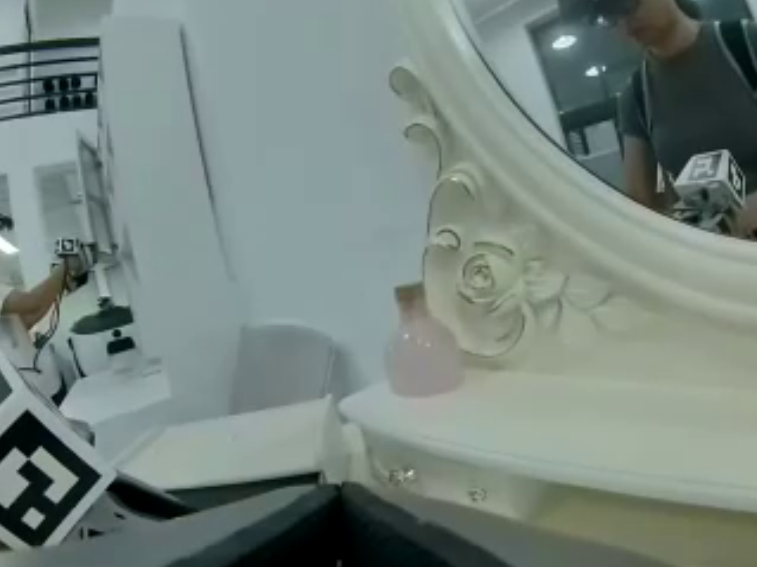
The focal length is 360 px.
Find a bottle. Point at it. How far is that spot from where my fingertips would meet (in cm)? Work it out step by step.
Where the fingertips would meet: pixel (316, 477), depth ≈ 10.7 cm
Bottle: pixel (423, 357), depth ≈ 32.7 cm
Ahead = object depth - fingertip depth = 32.7 - 10.7 = 22.0 cm
Right of the fingertips ≈ 8.6 cm
Down from the fingertips ≈ -0.8 cm
Total distance = √(ahead² + right² + down²) = √(22.0² + 8.6² + (-0.8)²) = 23.6 cm
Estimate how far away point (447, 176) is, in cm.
31.7
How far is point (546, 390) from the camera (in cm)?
27.3
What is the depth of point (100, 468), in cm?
14.9
